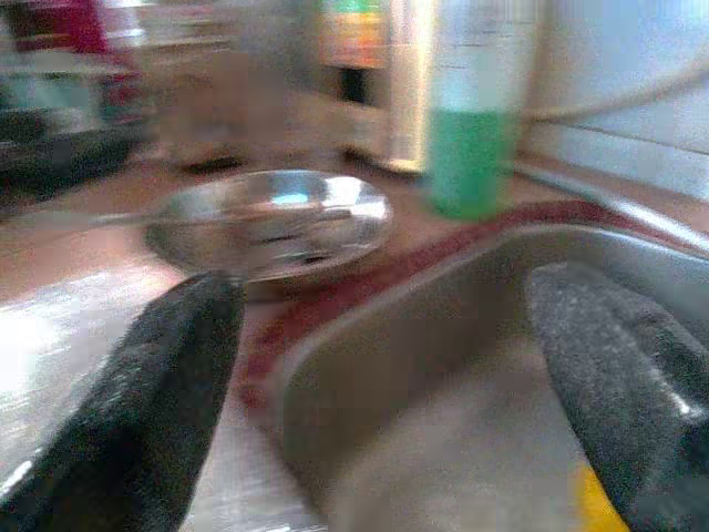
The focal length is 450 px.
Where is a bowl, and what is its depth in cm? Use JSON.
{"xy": [270, 222], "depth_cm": 33.6}
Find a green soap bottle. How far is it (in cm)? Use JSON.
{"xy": [471, 145], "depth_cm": 30.9}
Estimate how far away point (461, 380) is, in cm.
37.1
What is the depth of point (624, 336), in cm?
6.9
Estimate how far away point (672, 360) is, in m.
0.063
